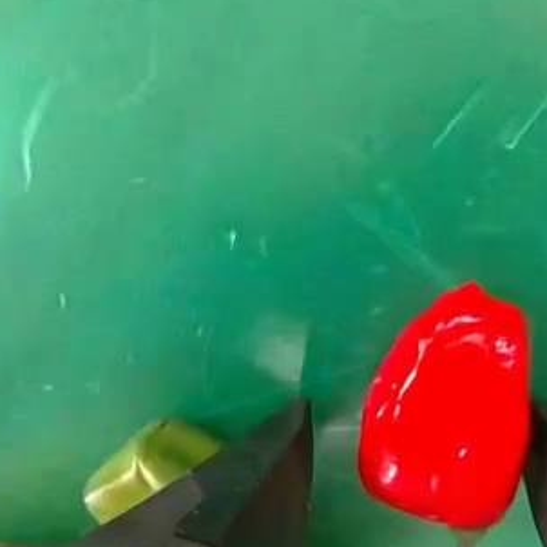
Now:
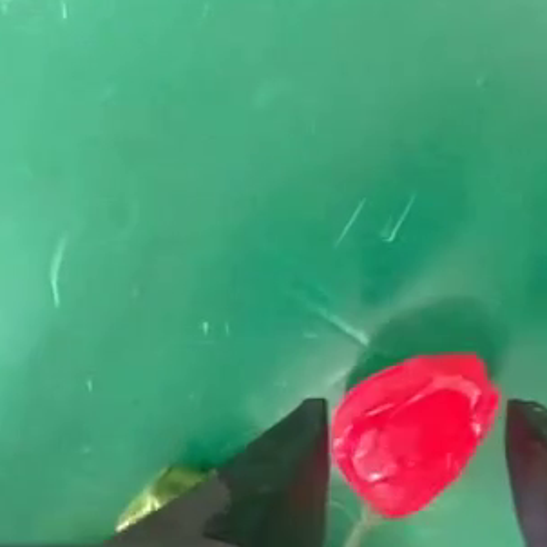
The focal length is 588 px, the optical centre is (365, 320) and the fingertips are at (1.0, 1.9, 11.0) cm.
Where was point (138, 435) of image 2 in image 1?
[122, 375]
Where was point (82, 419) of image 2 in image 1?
[49, 344]
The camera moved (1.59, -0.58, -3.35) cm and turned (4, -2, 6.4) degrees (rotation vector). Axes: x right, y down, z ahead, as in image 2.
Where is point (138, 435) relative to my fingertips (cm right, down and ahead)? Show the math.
Same point in image 1: (122, 375)
Lens distortion: small
Corrected for the turn = (122, 375) rotated by (-4, 2, -6.4) degrees = (153, 441)
Shift in x = 153 - 138 = 15 px
Pixels from centre = 153 - 365 = -212 px
Depth = (focal length * move right - pixels from centre * move ahead) / shift = (588 * 1.59 - (-212) * (-3.35)) / 15 = (934.92 - 710.2) / 15 = 224.72 / 15 = 15.0 cm
Right of the camera = (x - centre x) * depth / focal length = (138 - 365) * 15.0 / 588 = -5.8 cm
Down from the camera = (y - centre y) * depth / focal length = (435 - 320) * 15.0 / 588 = 2.9 cm
Offset = (right, down, depth) - fingertips = (-5.8, 2.9, 15.0) - (1.0, 1.9, 11.0) = (-6.8, 1.0, 4.0) cm
If I closed now, would that point be between the fingertips? no
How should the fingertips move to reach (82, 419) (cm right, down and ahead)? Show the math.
Same point in image 1: (49, 344)
Lens distortion: small
Corrected for the turn = (49, 344) rotated by (-4, 2, -6.4) degrees = (80, 418)
Shift in x = 80 - 82 = -2 px, too small to triangulate
Depth: about 14.7 cm
Right of the camera = (x - centre x) * depth / focal length = (82 - 365) * 14.7 / 588 = -7.1 cm
Down from the camera = (y - centre y) * depth / focal length = (419 - 320) * 14.7 / 588 = 2.5 cm
Offset = (right, down, depth) - fingertips = (-7.1, 2.5, 14.7) - (1.0, 1.9, 11.0) = (-8.1, 0.6, 3.7) cm
If I closed now, would that point be between the fingertips? no
